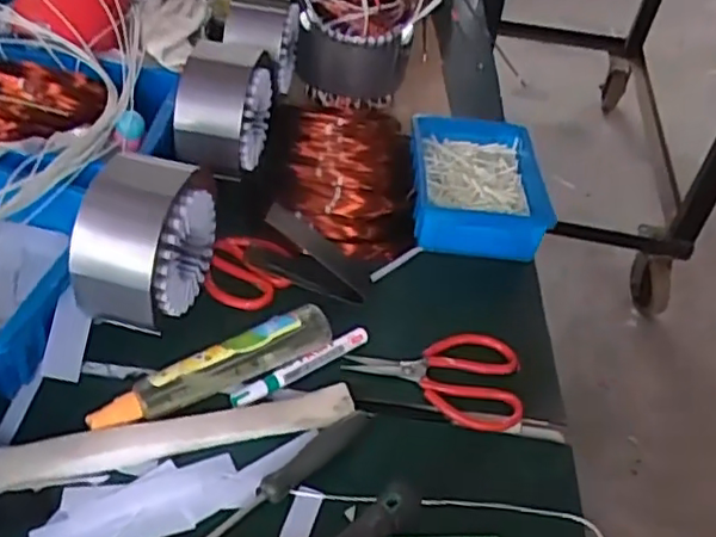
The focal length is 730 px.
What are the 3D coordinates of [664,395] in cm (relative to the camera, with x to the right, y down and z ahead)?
(69.4, 28.9, 169.8)

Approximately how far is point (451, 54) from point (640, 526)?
0.910 meters

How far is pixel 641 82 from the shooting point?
7.814 ft

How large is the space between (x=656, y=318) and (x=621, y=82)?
3.176 ft

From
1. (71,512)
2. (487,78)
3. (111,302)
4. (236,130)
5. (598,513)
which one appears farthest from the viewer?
(598,513)

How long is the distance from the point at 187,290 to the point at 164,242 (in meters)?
0.079

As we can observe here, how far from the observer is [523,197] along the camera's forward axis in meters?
0.834

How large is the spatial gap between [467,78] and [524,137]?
0.195 metres

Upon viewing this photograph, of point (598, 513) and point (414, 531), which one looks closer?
point (414, 531)

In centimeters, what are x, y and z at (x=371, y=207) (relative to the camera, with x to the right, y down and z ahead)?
(1.4, -6.5, 77.6)

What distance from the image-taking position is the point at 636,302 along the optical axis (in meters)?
1.739

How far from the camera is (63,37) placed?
823 mm

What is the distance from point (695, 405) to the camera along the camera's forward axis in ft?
5.579

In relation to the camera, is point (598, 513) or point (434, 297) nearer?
point (434, 297)

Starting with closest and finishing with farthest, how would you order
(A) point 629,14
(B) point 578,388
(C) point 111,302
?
1. (C) point 111,302
2. (B) point 578,388
3. (A) point 629,14

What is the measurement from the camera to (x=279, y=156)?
81.6cm

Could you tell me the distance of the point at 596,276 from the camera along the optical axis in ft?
5.568

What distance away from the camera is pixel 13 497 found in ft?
1.772

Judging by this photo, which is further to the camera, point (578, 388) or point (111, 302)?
point (578, 388)

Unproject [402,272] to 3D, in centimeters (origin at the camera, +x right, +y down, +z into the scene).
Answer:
(4.6, 0.4, 75.7)

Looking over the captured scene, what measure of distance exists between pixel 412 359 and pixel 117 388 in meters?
0.263

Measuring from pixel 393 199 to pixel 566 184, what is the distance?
1.668 metres

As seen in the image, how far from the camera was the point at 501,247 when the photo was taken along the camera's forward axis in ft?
2.520
